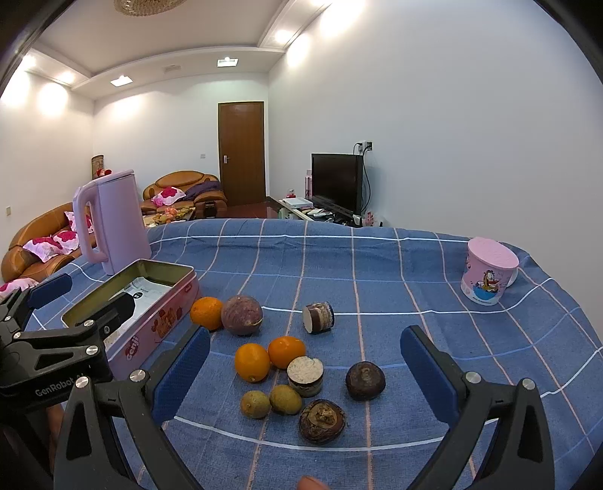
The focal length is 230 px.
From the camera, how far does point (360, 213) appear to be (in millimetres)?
1631

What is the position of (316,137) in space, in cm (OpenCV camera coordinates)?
(13.5, -131.2, 223.3)

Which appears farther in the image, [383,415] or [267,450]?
[383,415]

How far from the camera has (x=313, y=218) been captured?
1.827m

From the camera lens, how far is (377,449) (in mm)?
131

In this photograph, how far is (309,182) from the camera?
7.628 feet

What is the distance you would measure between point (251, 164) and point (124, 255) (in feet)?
13.486

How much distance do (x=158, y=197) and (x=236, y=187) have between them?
1.599 metres

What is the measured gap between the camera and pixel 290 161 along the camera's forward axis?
10.046ft

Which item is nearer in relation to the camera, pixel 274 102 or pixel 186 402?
pixel 186 402

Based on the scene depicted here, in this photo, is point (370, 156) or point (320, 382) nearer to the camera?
point (320, 382)

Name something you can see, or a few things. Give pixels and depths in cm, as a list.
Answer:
- purple passion fruit [241,315]: 24.3 cm
- pink kettle [113,222]: 35.2 cm
- pink cartoon cup [488,275]: 27.2 cm
- blue checked tablecloth [377,271]: 39.4 cm
- open pink tin box [162,317]: 24.2 cm

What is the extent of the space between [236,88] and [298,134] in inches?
82.01

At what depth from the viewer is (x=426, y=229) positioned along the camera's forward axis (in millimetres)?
1215

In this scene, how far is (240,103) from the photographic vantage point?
3466 mm

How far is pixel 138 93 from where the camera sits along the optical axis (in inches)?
100.09

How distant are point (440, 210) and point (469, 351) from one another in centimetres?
108.9

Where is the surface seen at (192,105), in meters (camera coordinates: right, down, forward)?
(-2.009, -2.766, 3.125)
